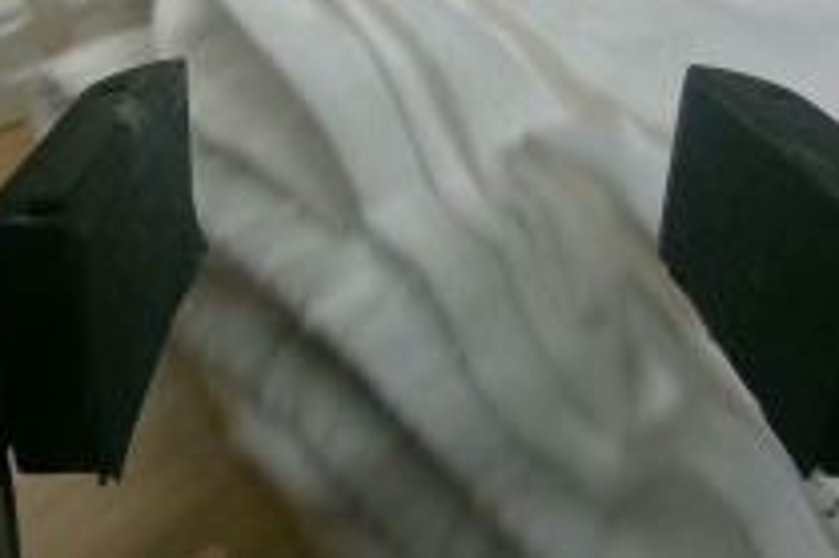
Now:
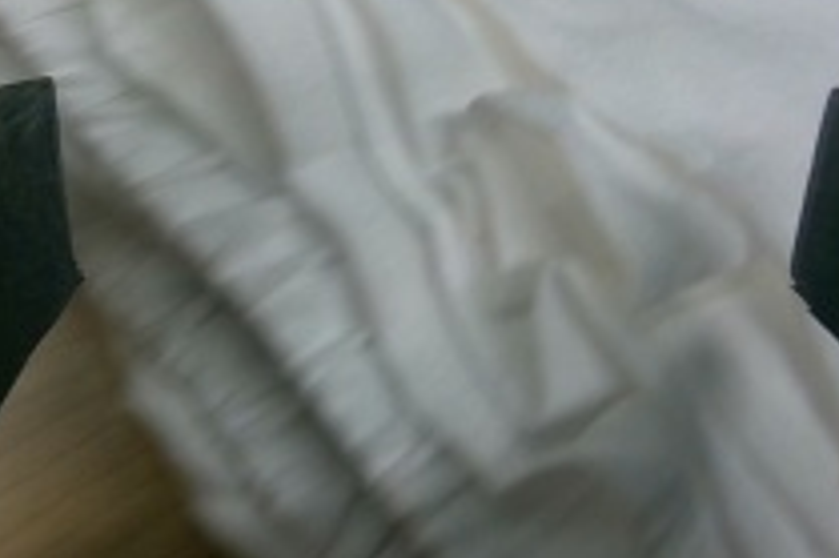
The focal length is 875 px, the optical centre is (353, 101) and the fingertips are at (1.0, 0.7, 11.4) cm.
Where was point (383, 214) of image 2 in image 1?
[459, 243]
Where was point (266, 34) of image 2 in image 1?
[329, 81]
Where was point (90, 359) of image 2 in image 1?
[187, 399]
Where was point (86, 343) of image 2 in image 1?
[184, 385]
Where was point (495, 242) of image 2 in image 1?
[566, 259]
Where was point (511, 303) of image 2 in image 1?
[589, 315]
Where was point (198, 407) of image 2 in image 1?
[304, 444]
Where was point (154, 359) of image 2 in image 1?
[257, 402]
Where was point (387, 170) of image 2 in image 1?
[456, 201]
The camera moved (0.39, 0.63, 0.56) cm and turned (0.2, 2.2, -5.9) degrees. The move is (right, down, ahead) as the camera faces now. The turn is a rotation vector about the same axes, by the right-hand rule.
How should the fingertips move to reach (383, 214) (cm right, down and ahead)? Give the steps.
Same point in image 1: (459, 243)
Lens distortion: small
With the camera's turn undone = (459, 243) rotated by (-0.2, -2.2, 5.9) degrees = (410, 254)
Shift in y = 254 − 214 = 40 px
Pixels from centre = 254 − 101 = 153 px
Depth = (focal length × move down − pixels from centre × move ahead) / shift = (875 × 0.63 − 153 × 0.56) / 40 = (551.25 − 85.68) / 40 = 465.57 / 40 = 11.6 cm
Right of the camera = (x − centre x) × depth / focal length = (383 − 353) × 11.6 / 875 = 0.4 cm
Down from the camera = (y − centre y) × depth / focal length = (214 − 101) × 11.6 / 875 = 1.5 cm
Offset = (right, down, depth) − fingertips = (0.4, 1.5, 11.6) − (1.0, 0.7, 11.4) = (-0.6, 0.8, 0.2) cm
Between the fingers? yes
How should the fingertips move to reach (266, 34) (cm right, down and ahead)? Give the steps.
Same point in image 1: (329, 81)
Lens distortion: small
With the camera's turn undone = (329, 81) rotated by (-0.2, -2.2, 5.9) degrees = (297, 80)
Shift in y = 80 − 34 = 46 px
Pixels from centre = 80 − 101 = -21 px
Depth = (focal length × move down − pixels from centre × move ahead) / shift = (875 × 0.63 − (-21) × 0.56) / 46 = (551.25 − (-11.76)) / 46 = 563.01 / 46 = 12.2 cm
Right of the camera = (x − centre x) × depth / focal length = (266 − 353) × 12.2 / 875 = -1.2 cm
Down from the camera = (y − centre y) × depth / focal length = (34 − 101) × 12.2 / 875 = -0.9 cm
Offset = (right, down, depth) − fingertips = (-1.2, -0.9, 12.2) − (1.0, 0.7, 11.4) = (-2.2, -1.6, 0.8) cm
Between the fingers? maybe
